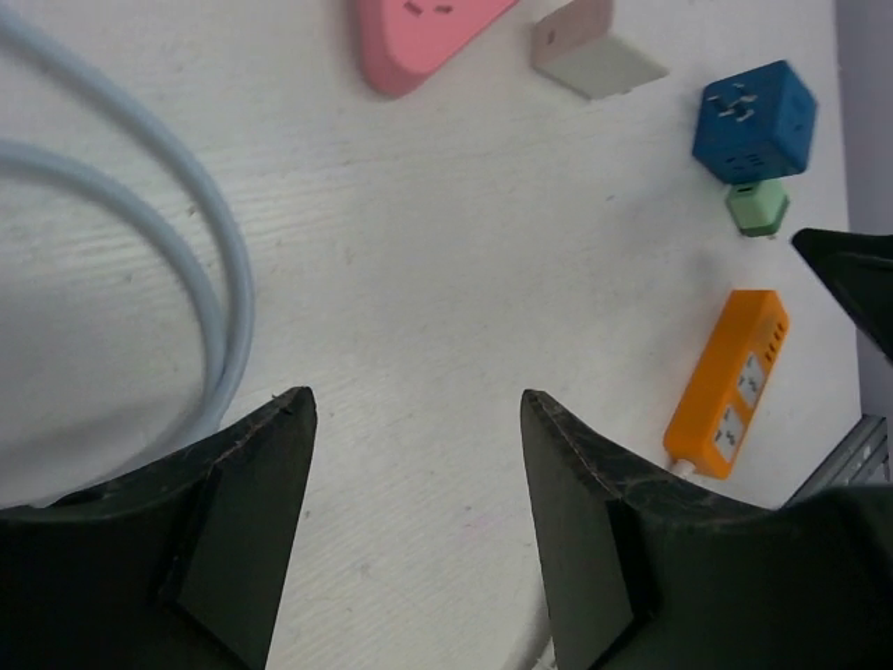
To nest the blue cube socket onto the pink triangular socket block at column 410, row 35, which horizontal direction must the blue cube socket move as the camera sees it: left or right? left
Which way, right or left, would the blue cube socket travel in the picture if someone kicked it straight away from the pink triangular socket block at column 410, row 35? right
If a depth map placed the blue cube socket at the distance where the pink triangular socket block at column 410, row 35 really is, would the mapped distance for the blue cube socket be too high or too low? too low
